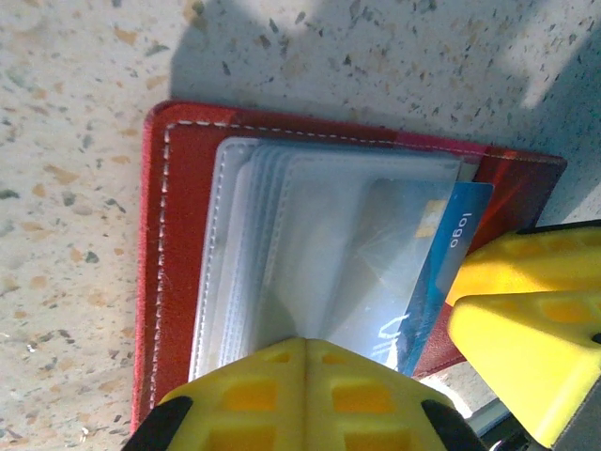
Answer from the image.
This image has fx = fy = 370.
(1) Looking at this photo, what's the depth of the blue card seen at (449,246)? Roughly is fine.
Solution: 4 inches.
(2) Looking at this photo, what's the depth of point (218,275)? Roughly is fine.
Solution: 3 inches.
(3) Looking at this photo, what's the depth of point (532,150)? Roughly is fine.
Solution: 5 inches.
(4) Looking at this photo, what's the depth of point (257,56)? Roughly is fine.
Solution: 3 inches.
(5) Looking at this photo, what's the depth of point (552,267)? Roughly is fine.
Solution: 5 inches.
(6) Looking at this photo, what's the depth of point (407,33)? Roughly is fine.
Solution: 3 inches.
